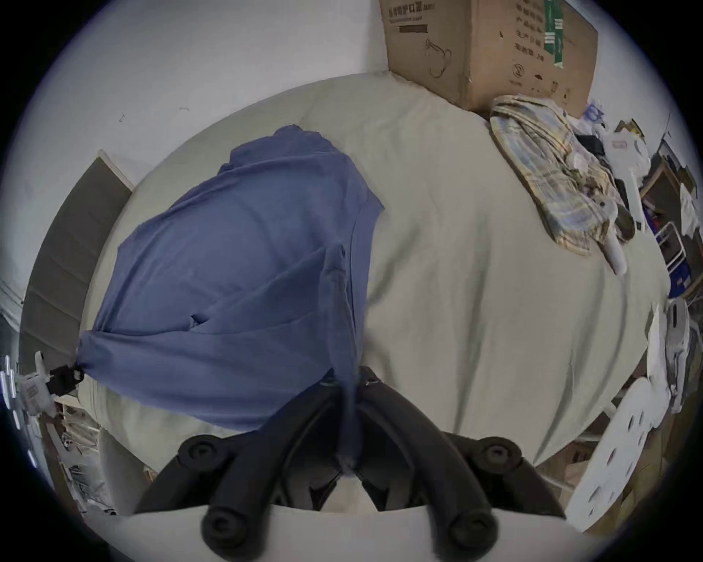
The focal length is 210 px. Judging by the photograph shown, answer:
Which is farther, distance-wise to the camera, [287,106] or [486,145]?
[287,106]

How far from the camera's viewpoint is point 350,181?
9.15 inches

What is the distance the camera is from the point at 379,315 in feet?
0.558

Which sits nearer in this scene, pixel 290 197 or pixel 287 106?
pixel 290 197

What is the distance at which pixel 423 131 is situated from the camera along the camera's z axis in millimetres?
282

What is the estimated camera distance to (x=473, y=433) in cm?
11.6

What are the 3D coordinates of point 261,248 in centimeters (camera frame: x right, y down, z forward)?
(-9.9, -3.7, 21.6)

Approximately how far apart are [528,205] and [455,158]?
122 mm

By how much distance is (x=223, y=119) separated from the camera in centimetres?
61.8

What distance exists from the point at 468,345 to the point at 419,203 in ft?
0.506

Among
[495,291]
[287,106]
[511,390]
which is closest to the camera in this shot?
[511,390]

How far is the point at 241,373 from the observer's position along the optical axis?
0.520 feet

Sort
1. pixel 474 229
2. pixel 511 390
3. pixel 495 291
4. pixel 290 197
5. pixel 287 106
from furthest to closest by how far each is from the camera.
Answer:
1. pixel 287 106
2. pixel 290 197
3. pixel 474 229
4. pixel 495 291
5. pixel 511 390

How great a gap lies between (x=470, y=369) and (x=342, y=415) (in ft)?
0.379

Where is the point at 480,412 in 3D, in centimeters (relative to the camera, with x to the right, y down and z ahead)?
(10.2, 10.3, 12.2)

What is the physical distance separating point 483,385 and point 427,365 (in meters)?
0.051

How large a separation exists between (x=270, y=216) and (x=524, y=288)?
288 mm

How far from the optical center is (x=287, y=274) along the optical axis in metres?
0.191

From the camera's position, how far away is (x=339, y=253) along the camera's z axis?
191mm

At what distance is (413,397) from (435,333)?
0.054 m

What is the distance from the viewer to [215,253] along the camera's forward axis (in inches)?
8.83

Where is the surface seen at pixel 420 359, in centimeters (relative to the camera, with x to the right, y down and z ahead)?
(5.4, 6.1, 15.0)

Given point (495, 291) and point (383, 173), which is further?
point (383, 173)
